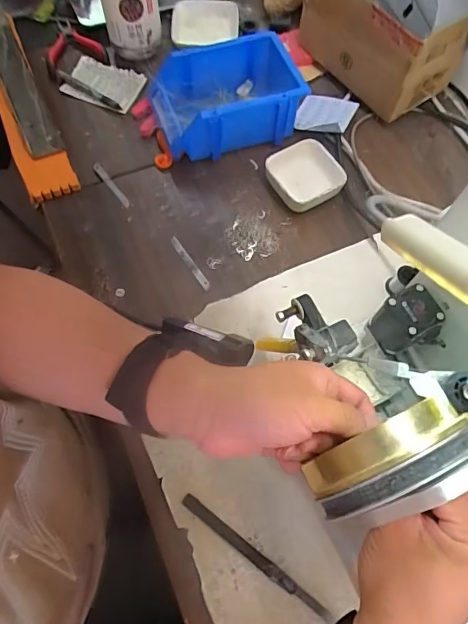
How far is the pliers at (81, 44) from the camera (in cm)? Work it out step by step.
Opposite edges: (46, 67), (106, 49)
Actual size across the view ≈ 8.7 cm
Apparent size = √((106 - 46)² + (67 - 49)²) = 63 px
Focal length ≈ 460 px
Depth = focal length × actual size / apparent size = 460 × 8.7 / 63 = 63.5 cm
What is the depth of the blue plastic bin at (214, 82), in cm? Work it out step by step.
Opposite edges: (157, 122), (307, 84)
Actual size across the view ≈ 20.1 cm
Apparent size = √((307 - 157)² + (122 - 84)²) = 155 px
Depth = focal length × actual size / apparent size = 460 × 20.1 / 155 = 59.7 cm
